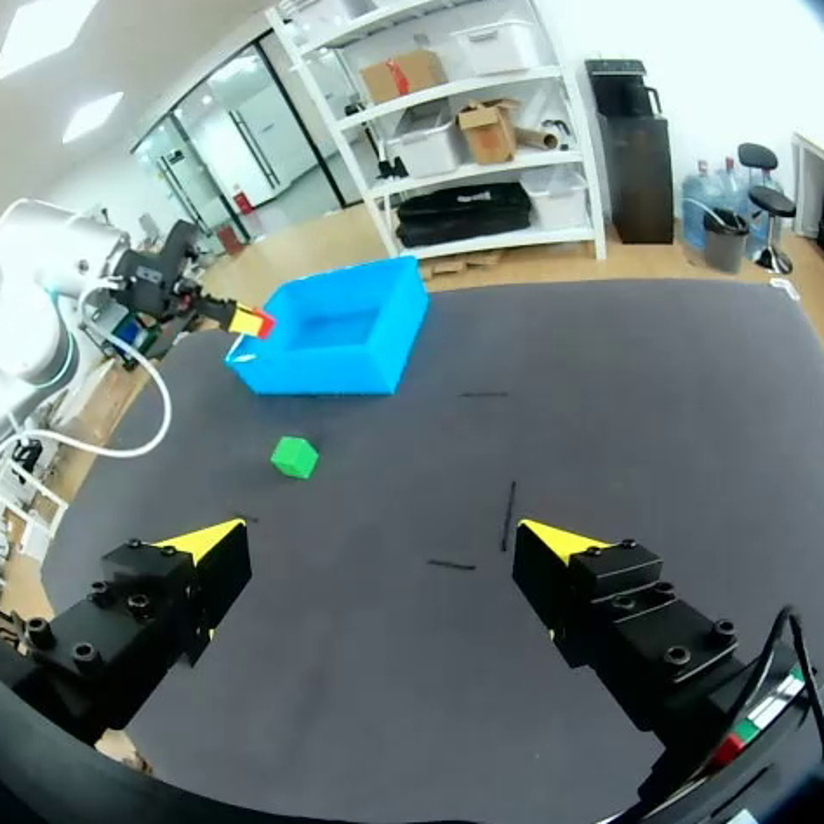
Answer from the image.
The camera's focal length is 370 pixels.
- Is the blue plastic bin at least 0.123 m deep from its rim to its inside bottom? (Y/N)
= N.
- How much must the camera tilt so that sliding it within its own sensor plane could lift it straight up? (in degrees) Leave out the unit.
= 47
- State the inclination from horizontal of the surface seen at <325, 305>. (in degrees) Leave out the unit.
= 84
